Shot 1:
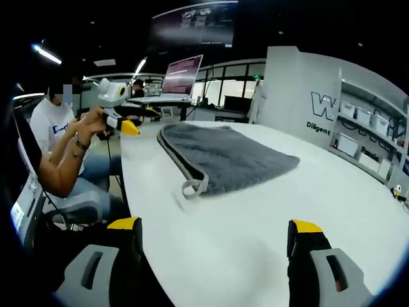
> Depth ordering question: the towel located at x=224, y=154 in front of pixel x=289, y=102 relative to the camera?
yep
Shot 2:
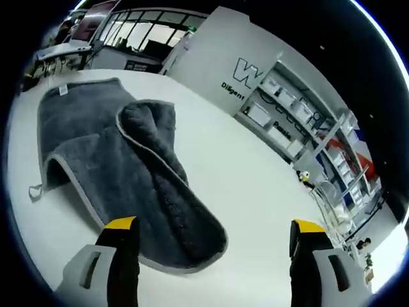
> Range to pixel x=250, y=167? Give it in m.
0.49 meters
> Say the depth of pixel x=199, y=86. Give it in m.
2.49 meters
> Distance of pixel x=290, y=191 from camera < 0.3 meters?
nope
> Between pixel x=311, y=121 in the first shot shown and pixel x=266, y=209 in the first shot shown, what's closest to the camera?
pixel x=266, y=209 in the first shot shown
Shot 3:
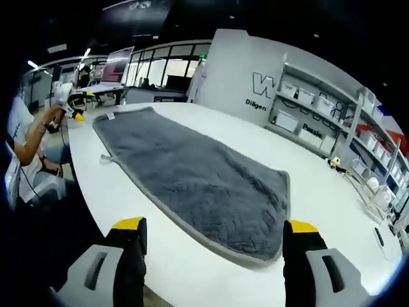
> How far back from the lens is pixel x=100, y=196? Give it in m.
0.16 meters
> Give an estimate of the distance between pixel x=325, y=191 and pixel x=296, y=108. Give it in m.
2.45 meters
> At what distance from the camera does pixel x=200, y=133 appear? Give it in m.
0.51 meters
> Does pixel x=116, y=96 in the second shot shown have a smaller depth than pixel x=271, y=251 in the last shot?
nope
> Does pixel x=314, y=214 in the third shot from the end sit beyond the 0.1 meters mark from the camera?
yep
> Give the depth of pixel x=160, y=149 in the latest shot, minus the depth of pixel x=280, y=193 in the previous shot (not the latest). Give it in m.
-0.15 meters
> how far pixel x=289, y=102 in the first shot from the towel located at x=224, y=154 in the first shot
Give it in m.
2.76 meters
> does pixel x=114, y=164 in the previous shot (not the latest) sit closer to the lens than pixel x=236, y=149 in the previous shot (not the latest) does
yep
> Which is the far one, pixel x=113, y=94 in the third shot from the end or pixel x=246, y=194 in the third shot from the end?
pixel x=113, y=94 in the third shot from the end
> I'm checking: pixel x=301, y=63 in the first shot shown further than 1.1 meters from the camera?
yep
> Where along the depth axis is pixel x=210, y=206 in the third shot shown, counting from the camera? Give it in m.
0.21 meters
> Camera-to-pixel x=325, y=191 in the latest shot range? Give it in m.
0.37 meters
